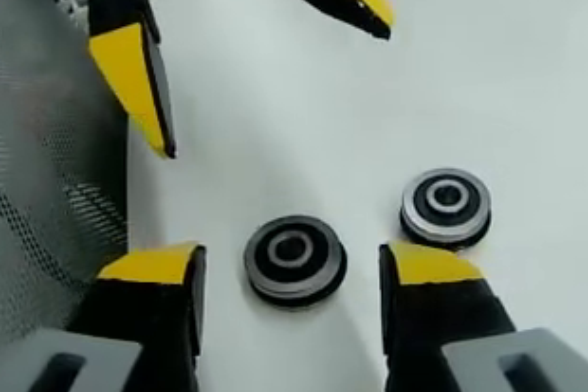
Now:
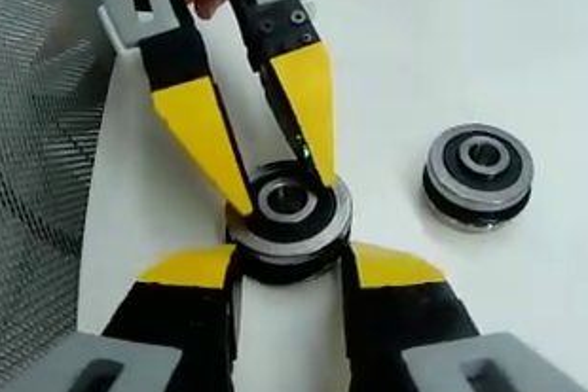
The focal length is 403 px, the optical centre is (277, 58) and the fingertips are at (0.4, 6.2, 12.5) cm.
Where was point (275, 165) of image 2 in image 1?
[278, 222]
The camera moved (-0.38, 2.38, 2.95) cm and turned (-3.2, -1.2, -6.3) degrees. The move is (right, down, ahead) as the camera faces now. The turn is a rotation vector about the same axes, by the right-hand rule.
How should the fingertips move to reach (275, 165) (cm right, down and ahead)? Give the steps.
Match in image 1: (278, 222)
Lens distortion: too large to triangulate
Depth ≈ 14.0 cm
Right of the camera = (x - centre x) · depth / focal length = (275 - 277) · 14.0 / 403 = -0.1 cm
Down from the camera = (y - centre y) · depth / focal length = (165 - 58) · 14.0 / 403 = 3.7 cm
From the fingertips = (right, down, depth) - fingertips = (-0.1, 3.7, 14.0) - (0.4, 6.2, 12.5) = (-0.5, -2.5, 1.5) cm
Between the fingers? no
